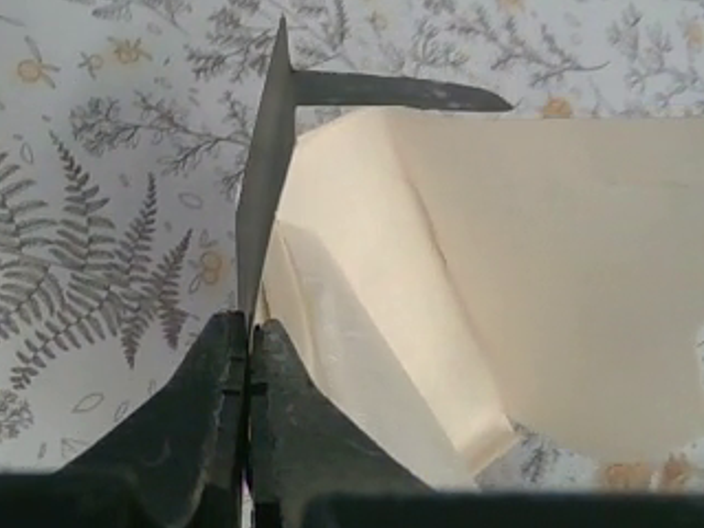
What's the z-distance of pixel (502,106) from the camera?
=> 43.7 cm
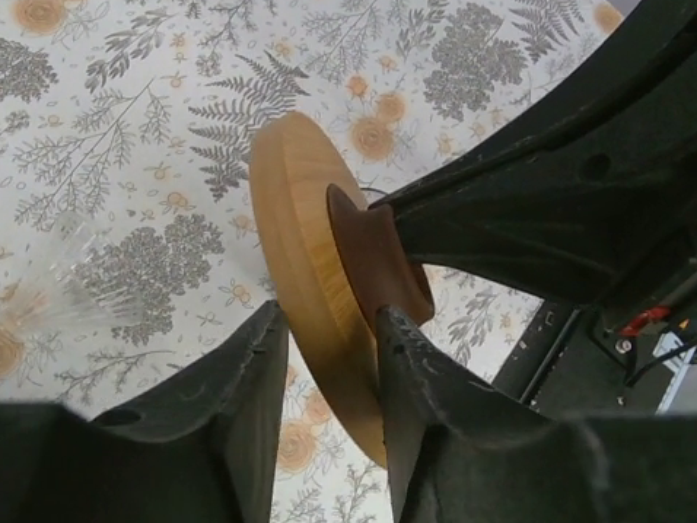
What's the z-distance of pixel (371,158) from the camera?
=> 54.5 cm
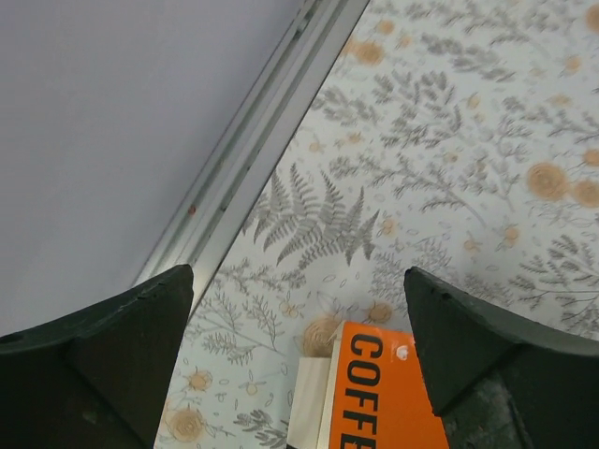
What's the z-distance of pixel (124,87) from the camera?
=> 25.1 cm
